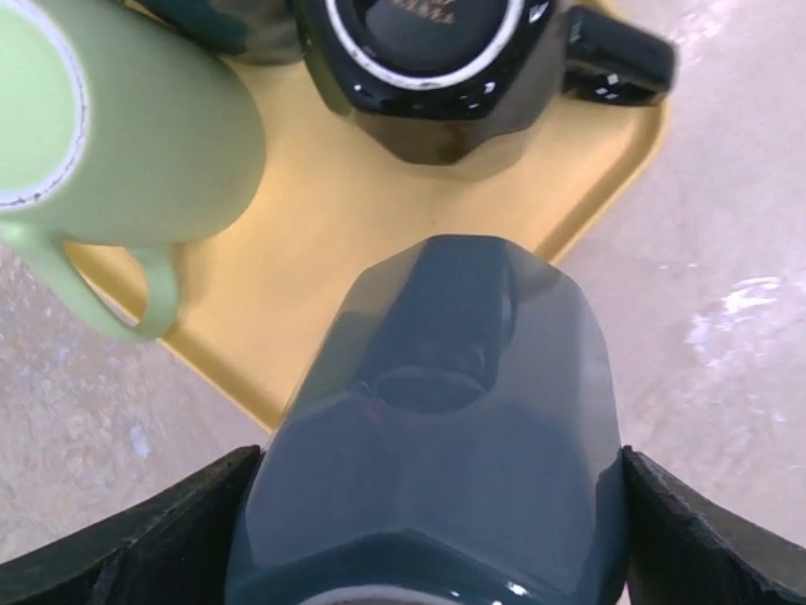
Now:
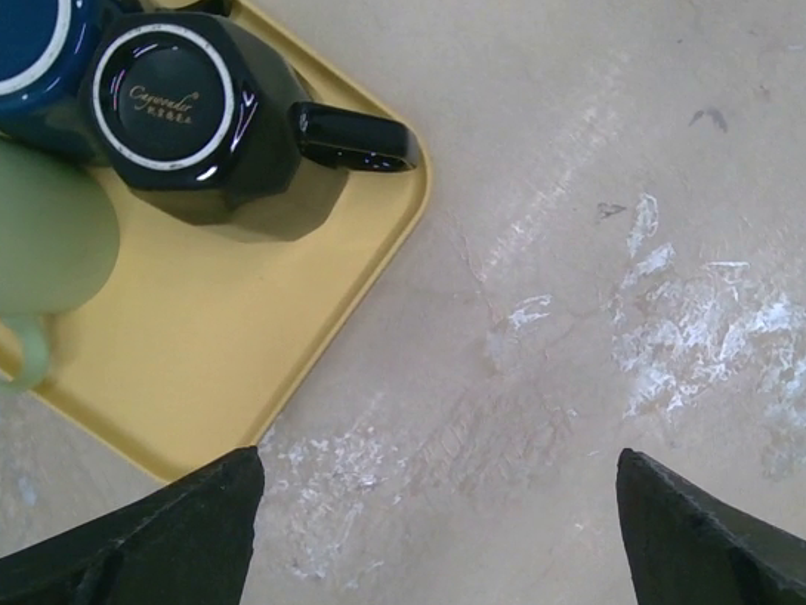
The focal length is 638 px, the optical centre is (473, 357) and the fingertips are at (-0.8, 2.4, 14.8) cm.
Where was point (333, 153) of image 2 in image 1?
[586, 78]
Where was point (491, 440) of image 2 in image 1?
[678, 440]
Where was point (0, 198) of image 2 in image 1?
[156, 103]
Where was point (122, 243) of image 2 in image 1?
[267, 164]
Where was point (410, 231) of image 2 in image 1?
[629, 184]
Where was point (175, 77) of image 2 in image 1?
out of view
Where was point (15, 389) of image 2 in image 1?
[142, 336]
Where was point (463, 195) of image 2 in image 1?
[694, 144]
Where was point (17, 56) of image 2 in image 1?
out of view
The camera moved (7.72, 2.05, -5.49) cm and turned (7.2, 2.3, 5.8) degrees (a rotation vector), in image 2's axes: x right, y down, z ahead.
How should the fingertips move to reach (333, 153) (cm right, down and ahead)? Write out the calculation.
Same point in image 1: (586, 78)
Lens distortion: small
Corrected for the turn = (586, 78) rotated by (-7.2, -2.3, -5.8) degrees = (532, 162)
Parallax in x = 532 - 333 = 199 px
Pixels from centre = 532 - 473 = 59 px
Depth = (focal length * move right - pixels from centre * move ahead) / parallax = (638 * 7.72 - 59 * (-5.49)) / 199 = (4925.36 - (-323.91)) / 199 = 5249.27 / 199 = 26.4 cm
Right of the camera = (x - centre x) * depth / focal length = (333 - 473) * 26.4 / 638 = -5.8 cm
Down from the camera = (y - centre y) * depth / focal length = (153 - 357) * 26.4 / 638 = -8.4 cm
From the fingertips = (right, down, depth) - fingertips = (-5.8, -8.4, 26.4) - (-0.8, 2.4, 14.8) = (-5.0, -10.8, 11.6) cm
Between the fingers? no
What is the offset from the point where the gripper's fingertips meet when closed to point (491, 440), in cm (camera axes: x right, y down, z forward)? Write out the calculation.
Same point in image 1: (678, 440)
Lens distortion: small
Corrected for the turn = (678, 440) rotated by (-7.2, -2.3, -5.8) degrees = (666, 501)
Parallax in x = 666 - 491 = 175 px
Pixels from centre = 666 - 473 = 193 px
Depth = (focal length * move right - pixels from centre * move ahead) / parallax = (638 * 7.72 - 193 * (-5.49)) / 175 = (4925.36 - (-1059.57)) / 175 = 5984.93 / 175 = 34.2 cm
Right of the camera = (x - centre x) * depth / focal length = (491 - 473) * 34.2 / 638 = 1.0 cm
Down from the camera = (y - centre y) * depth / focal length = (440 - 357) * 34.2 / 638 = 4.4 cm
From the fingertips = (right, down, depth) - fingertips = (1.0, 4.4, 34.2) - (-0.8, 2.4, 14.8) = (1.8, 2.0, 19.4) cm
Between the fingers? no
